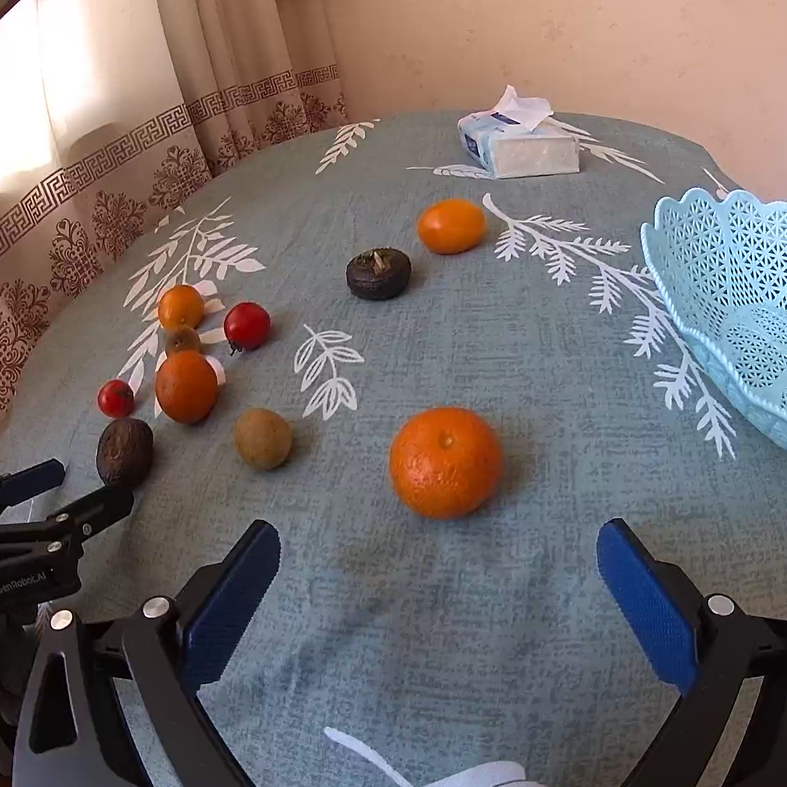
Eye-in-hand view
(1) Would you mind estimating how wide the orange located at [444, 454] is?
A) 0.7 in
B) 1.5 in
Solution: B)
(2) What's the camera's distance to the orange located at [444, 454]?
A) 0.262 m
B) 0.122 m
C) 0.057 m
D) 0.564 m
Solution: B)
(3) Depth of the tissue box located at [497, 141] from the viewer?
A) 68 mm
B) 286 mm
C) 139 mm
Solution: B)
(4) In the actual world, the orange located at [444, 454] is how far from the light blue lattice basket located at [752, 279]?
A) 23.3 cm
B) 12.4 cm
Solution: A)
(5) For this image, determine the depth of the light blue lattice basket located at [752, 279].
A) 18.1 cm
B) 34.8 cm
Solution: A)
